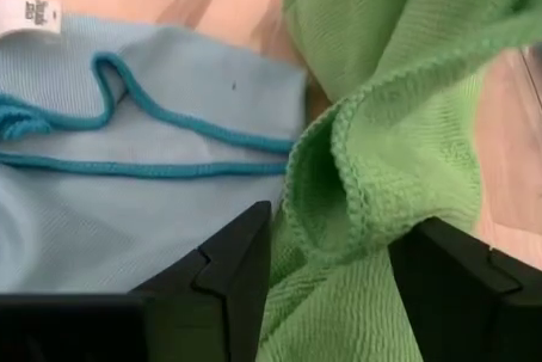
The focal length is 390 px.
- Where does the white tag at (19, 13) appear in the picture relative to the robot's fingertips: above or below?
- In the picture, the white tag at (19, 13) is above the robot's fingertips.
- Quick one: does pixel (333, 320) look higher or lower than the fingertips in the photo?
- Pixel (333, 320) is lower in the photo.
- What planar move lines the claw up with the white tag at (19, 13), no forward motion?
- Roughly 13.5 cm left and 5.2 cm up.
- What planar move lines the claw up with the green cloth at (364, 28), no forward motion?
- Roughly 2.0 cm right and 4.6 cm up.
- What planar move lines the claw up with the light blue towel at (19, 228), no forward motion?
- Roughly 9.9 cm left and 1.3 cm down.
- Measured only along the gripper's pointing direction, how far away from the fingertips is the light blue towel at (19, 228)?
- The light blue towel at (19, 228): 1.2 cm.
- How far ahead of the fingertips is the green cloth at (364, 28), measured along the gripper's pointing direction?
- 7.2 cm forward.
